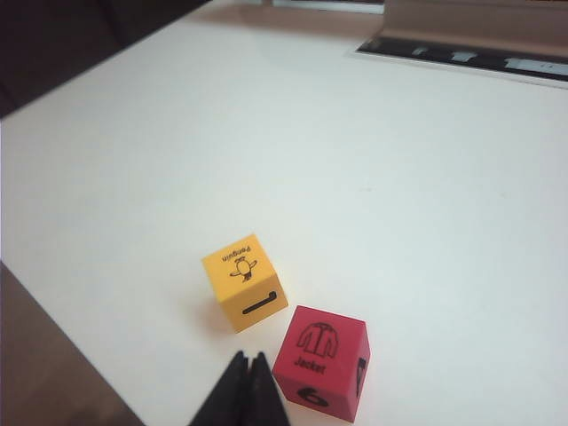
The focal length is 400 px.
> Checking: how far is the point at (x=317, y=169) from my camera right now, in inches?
roughly 18.6 in
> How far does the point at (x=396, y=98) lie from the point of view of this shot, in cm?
roughly 54.2 cm
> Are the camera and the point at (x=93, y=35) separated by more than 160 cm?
yep
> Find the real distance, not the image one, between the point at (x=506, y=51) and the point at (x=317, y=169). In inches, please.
roughly 13.3 in
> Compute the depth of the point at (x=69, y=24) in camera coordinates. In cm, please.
roughly 229.2 cm
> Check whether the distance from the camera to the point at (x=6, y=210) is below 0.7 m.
yep
